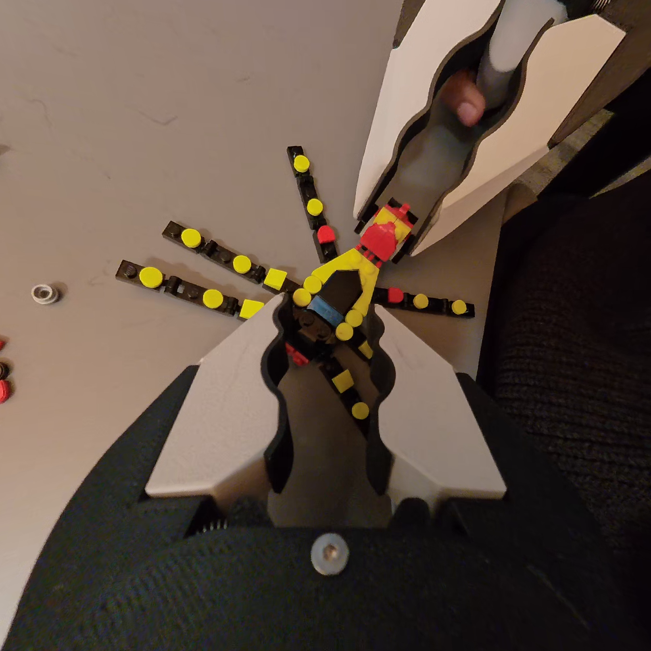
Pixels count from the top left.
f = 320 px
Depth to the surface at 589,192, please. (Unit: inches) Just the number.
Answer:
13.8
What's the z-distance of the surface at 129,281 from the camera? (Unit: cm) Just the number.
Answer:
13.5
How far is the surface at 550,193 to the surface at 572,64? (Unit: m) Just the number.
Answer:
0.323
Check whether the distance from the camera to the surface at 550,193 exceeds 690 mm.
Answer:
no
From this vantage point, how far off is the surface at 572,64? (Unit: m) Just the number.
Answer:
0.118
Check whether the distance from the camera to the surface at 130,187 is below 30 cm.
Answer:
yes
